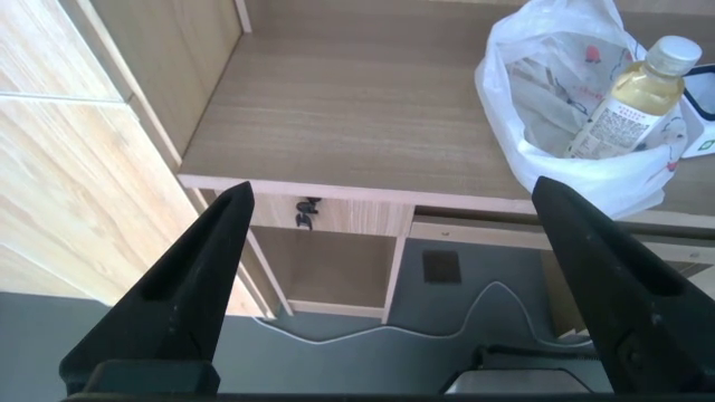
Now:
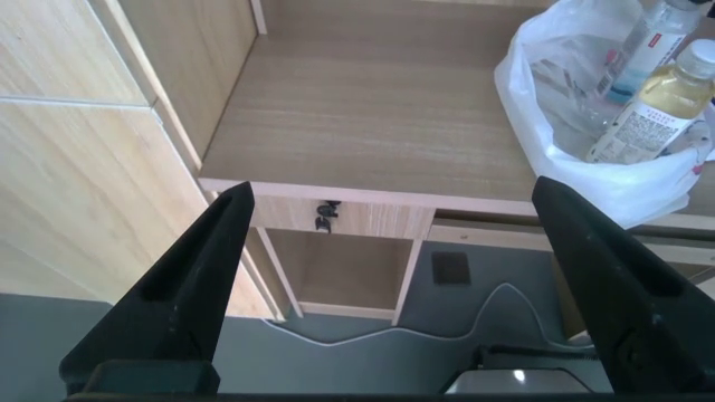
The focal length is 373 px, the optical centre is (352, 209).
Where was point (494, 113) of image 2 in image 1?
[475, 110]
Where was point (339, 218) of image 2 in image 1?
[319, 215]
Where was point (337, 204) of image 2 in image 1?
[318, 201]
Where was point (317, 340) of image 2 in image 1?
[307, 338]
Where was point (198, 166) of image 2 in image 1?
[178, 163]
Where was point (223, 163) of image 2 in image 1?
[204, 160]
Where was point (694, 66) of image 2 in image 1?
[662, 62]
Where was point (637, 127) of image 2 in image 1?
[610, 124]
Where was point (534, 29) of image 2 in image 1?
[509, 28]
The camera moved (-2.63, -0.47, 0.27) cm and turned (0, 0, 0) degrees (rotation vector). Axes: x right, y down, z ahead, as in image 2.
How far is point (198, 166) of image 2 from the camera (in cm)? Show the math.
Match in image 1: (178, 163)
Lens distortion: small
Without the rotation = (178, 163) rotated by (0, 0, 0) degrees = (178, 163)
Disparity in x = 178 − 198 = -20 px
Pixels from centre = 178 − 352 = -174 px
Depth = (focal length × move right − pixels from centre × move ahead) ÷ disparity = (373 × (-2.63) − (-174) × 0.27) ÷ (-20) = (-980.99 − (-46.98)) ÷ (-20) = -934.01 ÷ (-20) = 46.7 cm
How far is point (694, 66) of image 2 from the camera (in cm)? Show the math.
Match in image 1: (662, 62)
Lens distortion: small
Without the rotation = (662, 62) rotated by (0, 0, 0) degrees = (662, 62)
Disparity in x = 662 − 694 = -32 px
Pixels from centre = 662 − 352 = 310 px
Depth = (focal length × move right − pixels from centre × move ahead) ÷ disparity = (373 × (-2.63) − 310 × 0.27) ÷ (-32) = (-980.99 − 83.7) ÷ (-32) = -1064.69 ÷ (-32) = 33.3 cm
